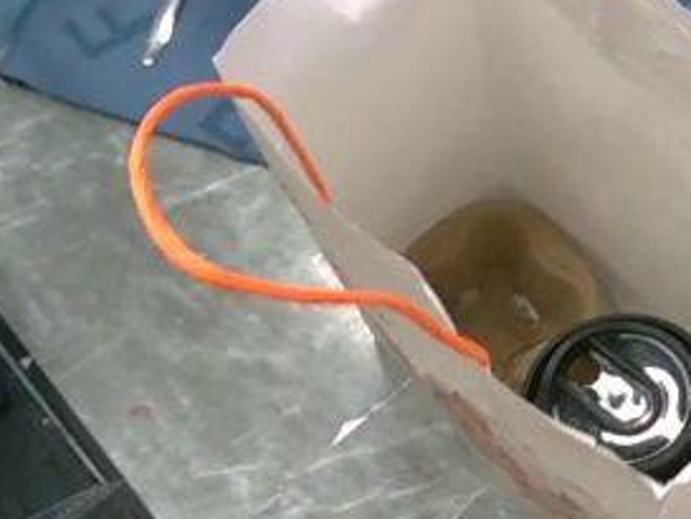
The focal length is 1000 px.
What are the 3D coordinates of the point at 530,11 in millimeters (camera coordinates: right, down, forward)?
(72, -94, 392)

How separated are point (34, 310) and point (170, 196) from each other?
0.110 meters

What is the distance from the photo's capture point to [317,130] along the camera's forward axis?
395 mm

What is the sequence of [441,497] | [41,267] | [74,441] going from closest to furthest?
[441,497] → [74,441] → [41,267]

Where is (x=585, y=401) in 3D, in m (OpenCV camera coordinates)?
(0.103, 0.061, 0.418)

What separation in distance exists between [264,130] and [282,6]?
4.8cm

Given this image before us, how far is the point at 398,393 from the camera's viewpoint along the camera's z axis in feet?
1.855

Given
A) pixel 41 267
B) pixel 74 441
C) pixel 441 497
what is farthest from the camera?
pixel 41 267

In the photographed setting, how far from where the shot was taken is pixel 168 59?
0.699m

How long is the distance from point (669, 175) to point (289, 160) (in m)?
0.163

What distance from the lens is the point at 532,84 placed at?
0.432 meters

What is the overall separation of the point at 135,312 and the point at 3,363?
0.277 ft

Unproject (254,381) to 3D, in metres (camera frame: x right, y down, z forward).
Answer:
(-0.053, 0.072, 0.586)

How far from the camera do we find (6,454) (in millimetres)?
593

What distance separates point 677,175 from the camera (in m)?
0.396

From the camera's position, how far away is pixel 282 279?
0.612 metres

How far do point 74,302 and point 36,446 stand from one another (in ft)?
0.306

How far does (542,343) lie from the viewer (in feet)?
1.831

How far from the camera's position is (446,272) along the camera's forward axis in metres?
0.565

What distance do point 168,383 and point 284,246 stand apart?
10.8 cm

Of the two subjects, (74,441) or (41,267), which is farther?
(41,267)
